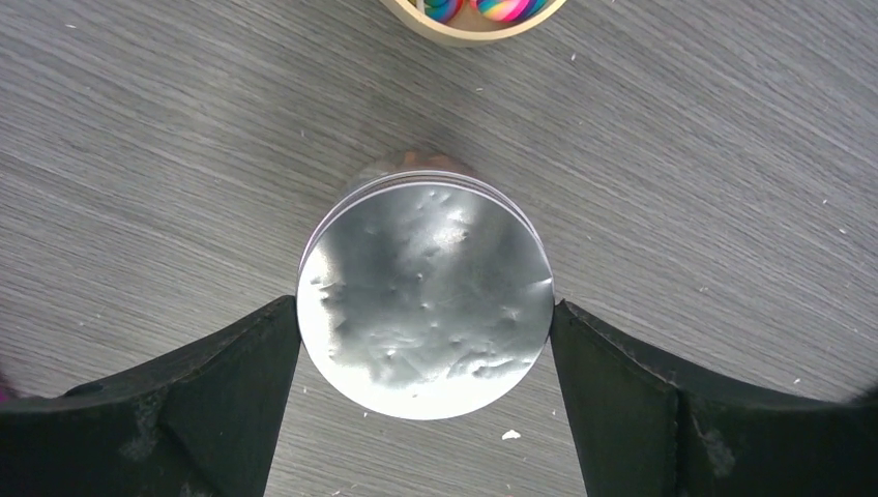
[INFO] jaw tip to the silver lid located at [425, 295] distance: 0.5 in
